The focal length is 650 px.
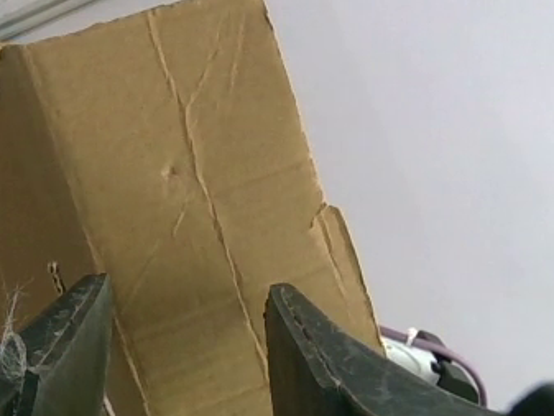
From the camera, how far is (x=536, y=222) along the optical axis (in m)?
0.896

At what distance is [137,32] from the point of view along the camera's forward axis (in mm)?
149

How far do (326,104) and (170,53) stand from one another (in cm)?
78.3

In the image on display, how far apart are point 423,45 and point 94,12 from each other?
480 millimetres

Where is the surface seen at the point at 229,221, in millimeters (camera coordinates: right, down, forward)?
(-12, 3, 159)

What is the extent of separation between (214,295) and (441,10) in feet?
2.790

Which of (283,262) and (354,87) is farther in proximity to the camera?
(354,87)

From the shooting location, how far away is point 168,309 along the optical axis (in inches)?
6.12

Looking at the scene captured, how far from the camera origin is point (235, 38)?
158mm

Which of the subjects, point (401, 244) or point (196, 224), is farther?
point (401, 244)

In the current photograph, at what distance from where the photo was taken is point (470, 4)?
0.920 m

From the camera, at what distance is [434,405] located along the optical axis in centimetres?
7.9

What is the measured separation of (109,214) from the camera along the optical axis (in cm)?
15.0

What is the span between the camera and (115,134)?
0.148 m

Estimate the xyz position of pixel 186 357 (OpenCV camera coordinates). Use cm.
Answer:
(-2.2, 3.7, 15.7)

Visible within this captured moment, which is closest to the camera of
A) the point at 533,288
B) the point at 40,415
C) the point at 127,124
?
the point at 40,415

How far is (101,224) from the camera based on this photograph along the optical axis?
0.489 feet

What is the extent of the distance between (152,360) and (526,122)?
0.846 m

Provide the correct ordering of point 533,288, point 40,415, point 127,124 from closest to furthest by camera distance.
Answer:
point 40,415 < point 127,124 < point 533,288

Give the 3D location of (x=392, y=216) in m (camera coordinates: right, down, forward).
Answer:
(0.154, 0.011, 0.909)

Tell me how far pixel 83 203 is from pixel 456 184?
2.658 ft

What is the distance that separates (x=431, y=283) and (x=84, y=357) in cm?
83.0

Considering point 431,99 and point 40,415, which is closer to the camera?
point 40,415
